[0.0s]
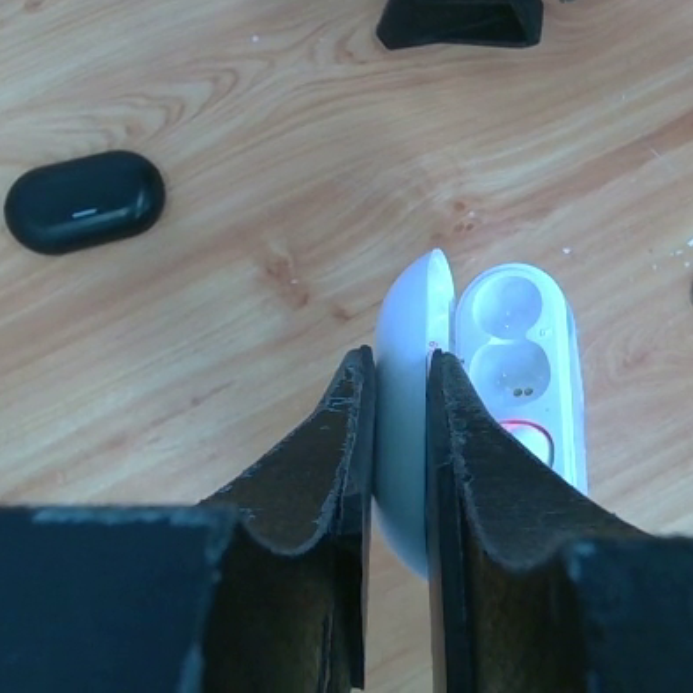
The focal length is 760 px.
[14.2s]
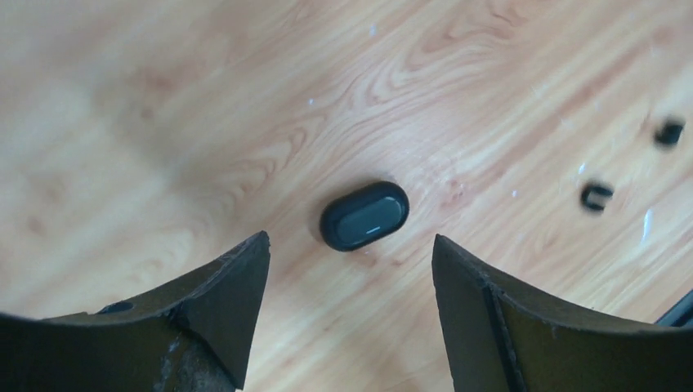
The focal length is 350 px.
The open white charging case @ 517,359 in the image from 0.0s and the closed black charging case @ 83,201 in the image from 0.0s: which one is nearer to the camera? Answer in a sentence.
In the depth comparison of the open white charging case @ 517,359 in the image from 0.0s and the closed black charging case @ 83,201 in the image from 0.0s, the closer one is the open white charging case.
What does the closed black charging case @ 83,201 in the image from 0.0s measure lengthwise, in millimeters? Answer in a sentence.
The longest side of the closed black charging case @ 83,201 in the image from 0.0s is approximately 67 millimetres.
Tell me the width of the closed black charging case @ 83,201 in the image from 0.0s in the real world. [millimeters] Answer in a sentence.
The width across the closed black charging case @ 83,201 in the image from 0.0s works out to 39 millimetres.
